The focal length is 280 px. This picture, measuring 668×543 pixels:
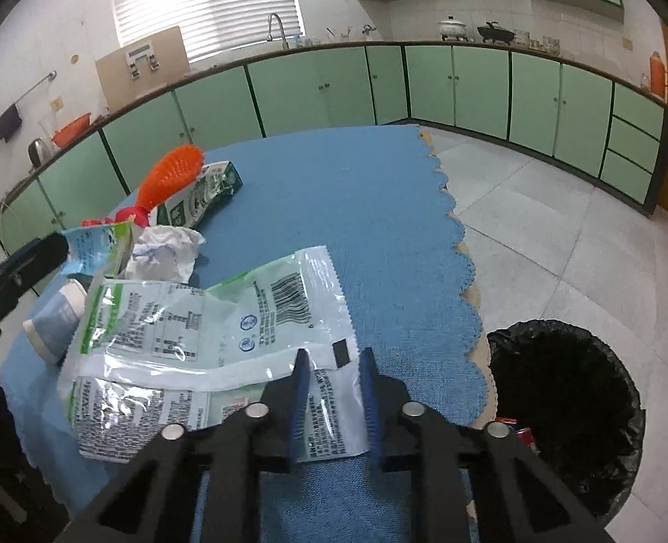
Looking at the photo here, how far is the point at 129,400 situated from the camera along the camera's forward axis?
102mm

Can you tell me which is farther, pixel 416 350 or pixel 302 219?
pixel 302 219

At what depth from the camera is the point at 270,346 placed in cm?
13.0

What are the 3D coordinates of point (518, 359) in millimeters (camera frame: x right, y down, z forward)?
(276, 128, 339)

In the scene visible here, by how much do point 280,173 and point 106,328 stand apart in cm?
25.1

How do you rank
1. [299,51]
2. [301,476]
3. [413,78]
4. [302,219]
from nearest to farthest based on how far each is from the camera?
1. [301,476]
2. [302,219]
3. [299,51]
4. [413,78]

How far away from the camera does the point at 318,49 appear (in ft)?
4.60

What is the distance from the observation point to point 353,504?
78 millimetres

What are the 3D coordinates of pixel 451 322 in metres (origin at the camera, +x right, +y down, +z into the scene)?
(0.058, 0.025, 0.129)

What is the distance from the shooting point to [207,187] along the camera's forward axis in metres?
0.27

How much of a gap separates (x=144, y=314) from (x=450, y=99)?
2360 millimetres

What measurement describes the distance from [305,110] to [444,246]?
5.855 feet

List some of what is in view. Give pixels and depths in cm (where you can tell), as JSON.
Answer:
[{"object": "foam net", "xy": [168, 174]}, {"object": "green carton", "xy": [206, 192], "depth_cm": 26.4}, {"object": "black liner", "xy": [567, 393]}, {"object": "table", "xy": [425, 247], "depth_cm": 17.1}, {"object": "green-white plastic wrapper", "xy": [187, 335], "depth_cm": 13.4}]

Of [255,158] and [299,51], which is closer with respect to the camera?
[255,158]

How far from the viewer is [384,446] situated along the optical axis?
6.4cm

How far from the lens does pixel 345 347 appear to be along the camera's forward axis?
0.12 m

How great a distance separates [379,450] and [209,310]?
4.77 inches

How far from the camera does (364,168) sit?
0.907 feet
